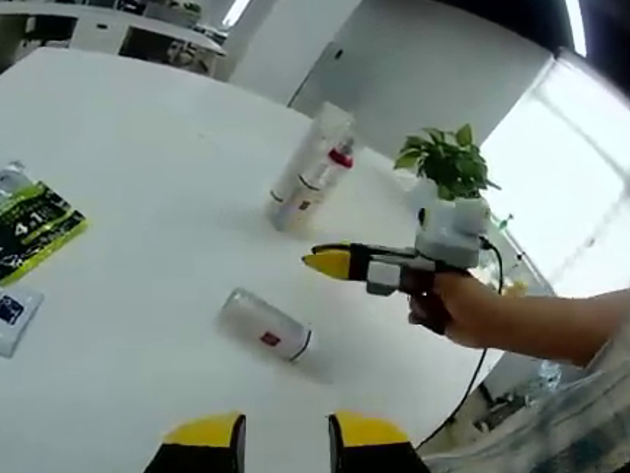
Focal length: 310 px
Prompt: What's nearer the camera in this picture, the surface at <202, 153> or the round white table seen at <95, 386>?
Response: Of the surface at <202, 153> and the round white table seen at <95, 386>, the lower depth value goes to the round white table seen at <95, 386>.

Prompt: Find out if the white bottle seen at <266, 323> is farther than 13 cm from the camera
(Y/N)
Response: Y.

Prompt: So which is further, the potted plant seen at <451, 182> or the surface at <405, 172>?
Response: Ranking the potted plant seen at <451, 182> and the surface at <405, 172> by depth, the farther comes out as the surface at <405, 172>.

Prompt: Is the distance from the camera to the surface at <374, 361> greater than the distance to the surface at <525, 387>? (Y/N)
Response: N.

Prompt: Is the separation between the surface at <373, 303> and the camera under 61 cm? (Y/N)
Response: Y.

Prompt: Give me the range from the camera to the surface at <175, 122>.
Response: The depth of the surface at <175, 122> is 51.9 cm.

